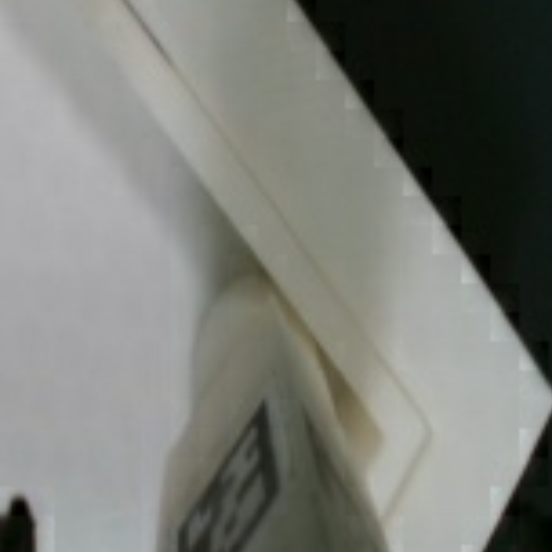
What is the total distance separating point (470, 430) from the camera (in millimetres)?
129

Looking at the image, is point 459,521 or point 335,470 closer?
point 335,470

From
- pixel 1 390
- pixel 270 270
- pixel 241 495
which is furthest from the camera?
pixel 1 390

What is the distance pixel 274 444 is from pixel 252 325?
3.4cm

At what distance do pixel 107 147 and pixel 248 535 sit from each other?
74 millimetres

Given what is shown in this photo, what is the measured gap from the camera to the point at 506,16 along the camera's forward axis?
14.4 cm

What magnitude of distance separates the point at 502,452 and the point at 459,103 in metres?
0.048

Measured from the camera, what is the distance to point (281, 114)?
0.371ft

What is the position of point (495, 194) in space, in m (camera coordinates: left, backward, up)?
(-0.056, -0.151, 0.012)

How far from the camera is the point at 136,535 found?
0.488 ft

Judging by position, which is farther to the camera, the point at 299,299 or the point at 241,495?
the point at 299,299

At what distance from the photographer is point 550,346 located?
15.9cm

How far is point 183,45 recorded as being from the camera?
10.9cm

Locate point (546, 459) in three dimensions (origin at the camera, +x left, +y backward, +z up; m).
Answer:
(-0.074, -0.164, -0.028)

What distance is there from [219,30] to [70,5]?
4.1 centimetres

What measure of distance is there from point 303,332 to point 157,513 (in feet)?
0.171

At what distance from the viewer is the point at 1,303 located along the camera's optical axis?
0.444 feet

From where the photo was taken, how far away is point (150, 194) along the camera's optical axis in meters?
0.136

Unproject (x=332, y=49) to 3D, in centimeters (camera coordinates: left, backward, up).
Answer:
(-1.4, -14.0, 3.1)

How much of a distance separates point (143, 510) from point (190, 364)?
2.6cm

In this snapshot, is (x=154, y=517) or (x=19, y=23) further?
(x=154, y=517)

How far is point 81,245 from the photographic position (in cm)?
13.6

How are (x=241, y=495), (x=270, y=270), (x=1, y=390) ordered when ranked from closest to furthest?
(x=241, y=495)
(x=270, y=270)
(x=1, y=390)
